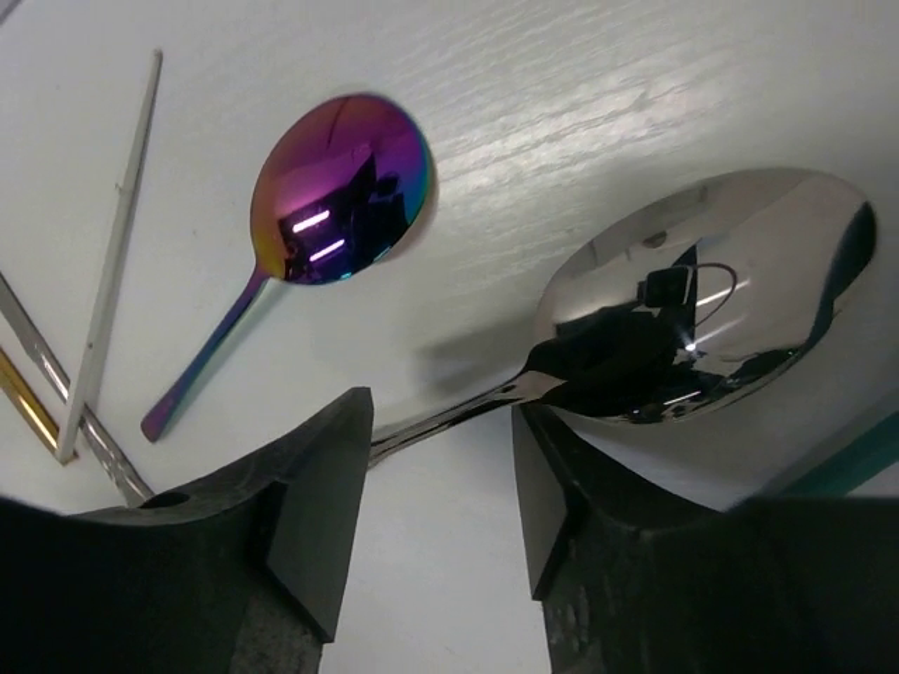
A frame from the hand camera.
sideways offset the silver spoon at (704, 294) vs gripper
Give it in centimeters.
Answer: 5.3 right
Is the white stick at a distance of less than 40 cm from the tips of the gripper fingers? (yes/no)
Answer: Yes.
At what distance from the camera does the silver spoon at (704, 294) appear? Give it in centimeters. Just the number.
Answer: 10.6
